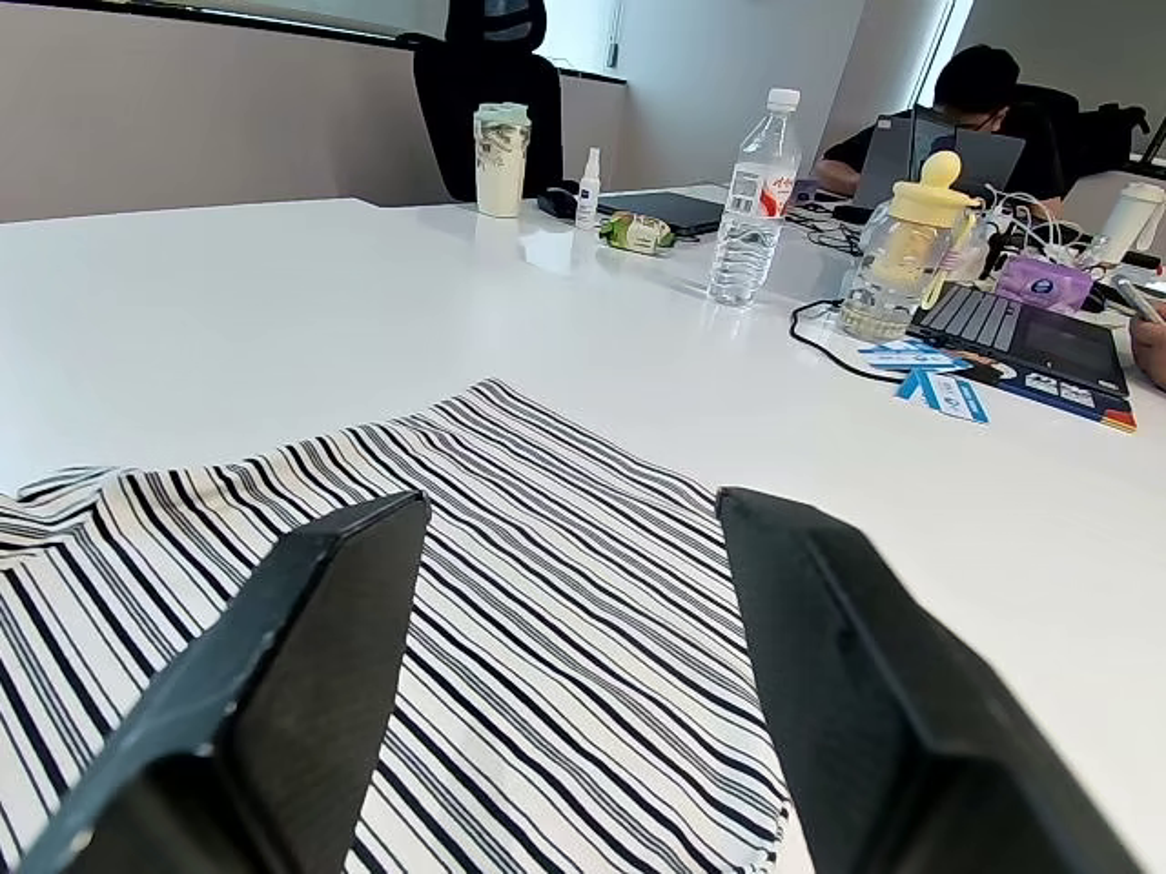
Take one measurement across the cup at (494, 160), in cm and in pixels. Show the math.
Physical size: about 7.9 cm
Opposite edges: (476, 160), (525, 160)
Size in pixels = 525 - 476 = 49 px
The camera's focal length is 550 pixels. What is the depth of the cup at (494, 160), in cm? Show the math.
Distance from the camera = focal length * physical size / size in pixels = 550 * 7.9 / 49 = 88.7 cm
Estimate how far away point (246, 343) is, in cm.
43.2
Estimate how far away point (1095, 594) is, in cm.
33.4
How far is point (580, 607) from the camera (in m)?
0.261
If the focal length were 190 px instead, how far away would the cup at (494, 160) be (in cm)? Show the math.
Distance from the camera = focal length * physical size / size in pixels = 190 * 7.9 / 49 = 30.6 cm
